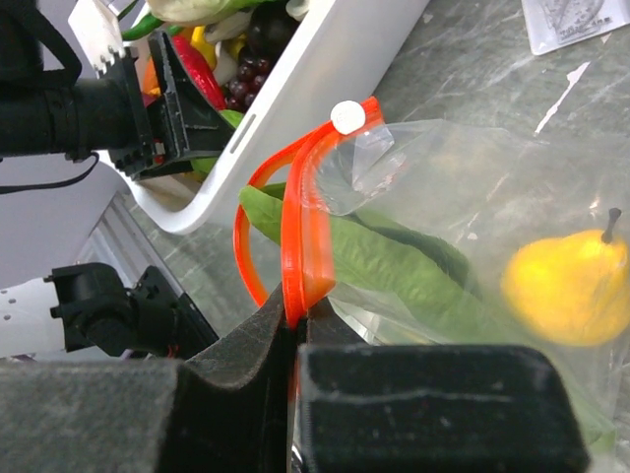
how far away is pixel (592, 334) from the camera in this shot
Use millimetres. A rough figure will do. Leave out the unit. 285
Estimate depth: pixel (568, 301). Use millimetres. A rough figure will do. Leave out the unit. 287
Checking: how far is pixel (461, 89) from my camera right now, in millimetres? A rough figure will do. Leave out the unit. 419
What is the depth value of pixel (503, 65), in millimetres? A rough figure will do. Leave out the unit. 400
Camera distance of pixel (555, 158), in millimetres? A rough figure will do. Leave out the unit. 347
distance camera pixel (581, 137)
Use millimetres. A rough figure will do. Leave out the unit. 344
Less than 100 millimeters from the camera: is that where pixel (56, 148) is? No.
What's the length of the vector from pixel (56, 148) to pixel (461, 89), in millimetres? A rough figure will do. Leave out the unit. 360
